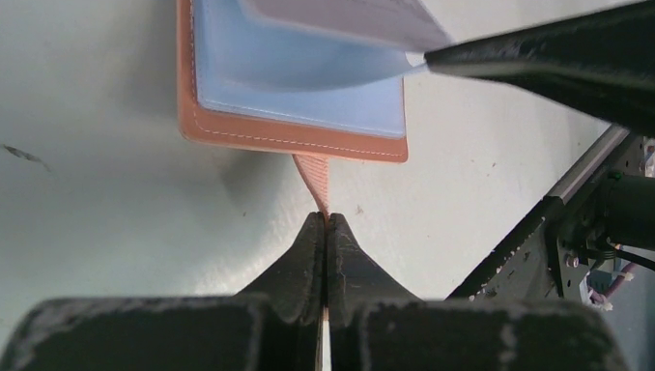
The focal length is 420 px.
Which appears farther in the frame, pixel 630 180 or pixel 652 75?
pixel 630 180

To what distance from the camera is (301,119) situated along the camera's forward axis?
0.468 feet

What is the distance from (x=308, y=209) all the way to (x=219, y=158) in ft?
0.15

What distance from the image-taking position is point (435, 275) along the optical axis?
0.804 feet

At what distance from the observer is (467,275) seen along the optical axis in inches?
10.44

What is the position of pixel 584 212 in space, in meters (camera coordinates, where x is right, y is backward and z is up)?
(0.216, -0.344, -0.022)

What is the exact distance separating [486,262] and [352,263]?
213 millimetres

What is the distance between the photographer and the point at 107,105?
0.13 metres

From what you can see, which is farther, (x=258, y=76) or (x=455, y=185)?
(x=455, y=185)

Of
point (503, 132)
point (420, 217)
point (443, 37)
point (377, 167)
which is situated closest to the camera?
point (443, 37)

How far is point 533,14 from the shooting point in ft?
0.92

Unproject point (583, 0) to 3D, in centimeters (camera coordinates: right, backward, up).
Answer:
(20.5, -32.3, 14.8)

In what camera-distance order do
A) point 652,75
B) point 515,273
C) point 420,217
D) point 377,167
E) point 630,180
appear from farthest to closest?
point 630,180
point 515,273
point 420,217
point 377,167
point 652,75

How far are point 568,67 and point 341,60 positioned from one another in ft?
0.22

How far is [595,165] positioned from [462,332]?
0.40 m

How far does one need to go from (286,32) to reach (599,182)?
1.129ft

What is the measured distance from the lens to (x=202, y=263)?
155 mm

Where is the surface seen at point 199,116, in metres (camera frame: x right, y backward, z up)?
(-0.038, -0.123, 0.021)

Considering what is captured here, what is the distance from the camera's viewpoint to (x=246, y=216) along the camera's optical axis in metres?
0.16

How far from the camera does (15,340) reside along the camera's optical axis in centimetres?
3.2

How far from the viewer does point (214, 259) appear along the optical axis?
15.8 centimetres

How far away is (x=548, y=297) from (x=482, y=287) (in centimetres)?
9.7

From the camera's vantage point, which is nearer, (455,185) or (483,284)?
(455,185)
